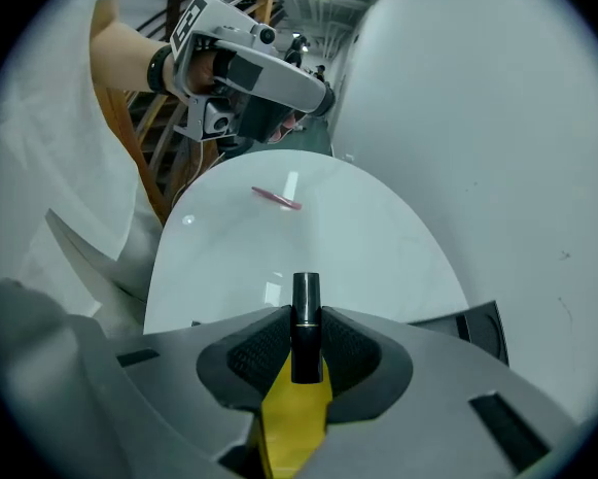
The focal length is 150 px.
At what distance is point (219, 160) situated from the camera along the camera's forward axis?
5.073ft

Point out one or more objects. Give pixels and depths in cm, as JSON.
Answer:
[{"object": "thin pink stick", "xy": [276, 198], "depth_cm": 29.2}, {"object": "lipstick", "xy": [306, 301], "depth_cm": 11.2}]

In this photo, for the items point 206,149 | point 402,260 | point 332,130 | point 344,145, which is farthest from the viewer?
point 332,130

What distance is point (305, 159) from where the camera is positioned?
402 millimetres

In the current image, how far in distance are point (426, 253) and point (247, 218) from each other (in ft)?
1.186

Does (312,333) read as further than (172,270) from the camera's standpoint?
No

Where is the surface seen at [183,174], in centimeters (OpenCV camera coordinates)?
(-94.5, -51.4, 105.2)

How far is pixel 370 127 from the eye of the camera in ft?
2.730

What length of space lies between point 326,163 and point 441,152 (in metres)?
0.355

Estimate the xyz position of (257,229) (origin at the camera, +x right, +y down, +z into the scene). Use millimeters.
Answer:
(-68, -17, 251)

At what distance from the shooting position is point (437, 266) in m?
0.252

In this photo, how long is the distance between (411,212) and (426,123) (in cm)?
37.3

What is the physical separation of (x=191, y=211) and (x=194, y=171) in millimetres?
1299

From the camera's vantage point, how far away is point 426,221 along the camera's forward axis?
1.236 ft

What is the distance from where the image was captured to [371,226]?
287 mm

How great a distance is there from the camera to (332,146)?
201.0cm

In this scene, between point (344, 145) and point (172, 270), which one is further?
point (344, 145)

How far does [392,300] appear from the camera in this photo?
207 mm
